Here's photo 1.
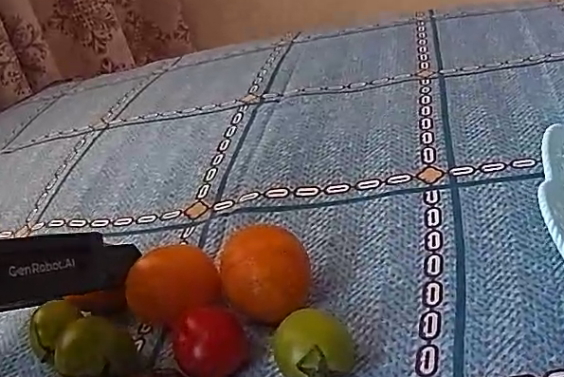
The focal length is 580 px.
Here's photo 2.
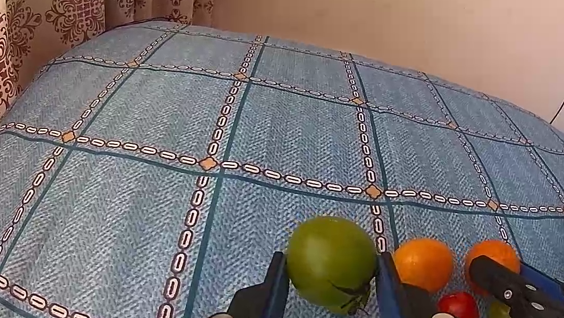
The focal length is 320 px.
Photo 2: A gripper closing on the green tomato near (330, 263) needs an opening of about 34 mm.
